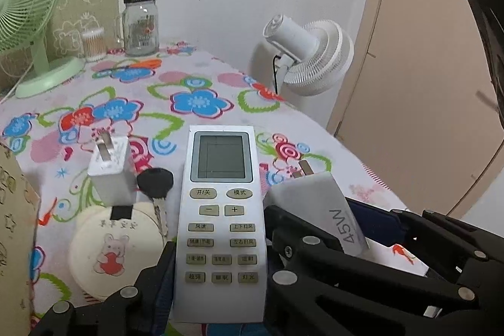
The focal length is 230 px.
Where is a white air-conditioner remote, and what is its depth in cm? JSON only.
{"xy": [221, 267], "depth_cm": 10.4}
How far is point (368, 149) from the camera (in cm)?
103.7
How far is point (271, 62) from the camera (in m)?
0.79
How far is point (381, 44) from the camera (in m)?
0.72
